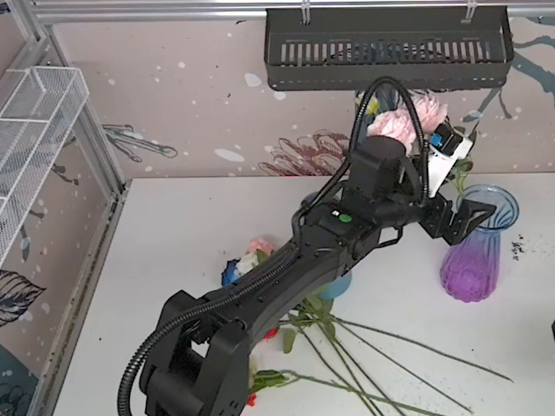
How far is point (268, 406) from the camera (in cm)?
90.5
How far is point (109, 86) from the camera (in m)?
1.102
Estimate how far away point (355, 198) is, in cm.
70.5
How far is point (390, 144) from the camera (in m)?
0.703
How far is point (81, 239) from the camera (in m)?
1.184
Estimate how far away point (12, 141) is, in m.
0.877
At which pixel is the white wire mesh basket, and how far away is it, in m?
(29, 115), 0.919 m
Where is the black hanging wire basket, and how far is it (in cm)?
(342, 53), 109.7 cm
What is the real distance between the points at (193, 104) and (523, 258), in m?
0.746
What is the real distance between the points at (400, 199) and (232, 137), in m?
0.597
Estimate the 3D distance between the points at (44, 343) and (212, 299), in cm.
64.8
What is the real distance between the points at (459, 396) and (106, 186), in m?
0.895
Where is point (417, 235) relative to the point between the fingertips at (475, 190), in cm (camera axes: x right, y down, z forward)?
-9.3, 6.7, -4.2
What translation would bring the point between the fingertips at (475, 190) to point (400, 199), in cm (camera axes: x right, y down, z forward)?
-12.1, 1.8, -9.1
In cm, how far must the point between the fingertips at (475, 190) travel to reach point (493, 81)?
22.9
